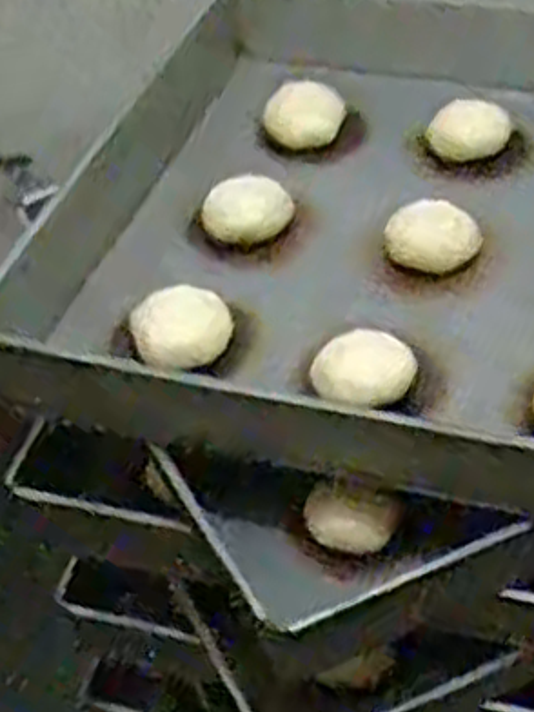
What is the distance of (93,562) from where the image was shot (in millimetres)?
789

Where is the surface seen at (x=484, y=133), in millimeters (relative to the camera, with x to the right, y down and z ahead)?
(146, -149, 812)

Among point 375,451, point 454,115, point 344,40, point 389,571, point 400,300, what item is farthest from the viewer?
point 344,40

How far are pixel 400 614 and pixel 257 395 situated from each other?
187mm

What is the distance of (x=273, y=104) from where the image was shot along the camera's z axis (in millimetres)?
859

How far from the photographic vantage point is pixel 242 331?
72.7 cm

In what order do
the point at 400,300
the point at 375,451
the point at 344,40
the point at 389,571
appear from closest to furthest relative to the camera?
1. the point at 375,451
2. the point at 389,571
3. the point at 400,300
4. the point at 344,40

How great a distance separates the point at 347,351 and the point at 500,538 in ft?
0.43

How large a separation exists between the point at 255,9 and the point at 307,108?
0.16 m

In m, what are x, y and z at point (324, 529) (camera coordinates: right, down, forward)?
(0.031, 0.095, 0.649)

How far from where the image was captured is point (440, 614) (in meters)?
0.67

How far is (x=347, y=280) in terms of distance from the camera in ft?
2.43

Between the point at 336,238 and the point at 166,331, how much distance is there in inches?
5.93

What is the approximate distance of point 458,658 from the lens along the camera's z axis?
69.2 centimetres

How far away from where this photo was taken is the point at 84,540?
77.9 centimetres

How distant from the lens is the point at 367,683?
719mm

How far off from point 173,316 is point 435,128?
260 millimetres

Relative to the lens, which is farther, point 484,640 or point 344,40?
point 344,40

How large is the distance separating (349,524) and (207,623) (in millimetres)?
148

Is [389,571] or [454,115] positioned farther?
[454,115]

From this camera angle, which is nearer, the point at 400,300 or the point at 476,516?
the point at 476,516

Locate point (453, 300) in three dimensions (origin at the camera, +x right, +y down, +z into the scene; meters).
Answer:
(0.112, -0.033, 0.721)

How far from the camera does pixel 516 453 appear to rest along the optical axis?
56.4cm
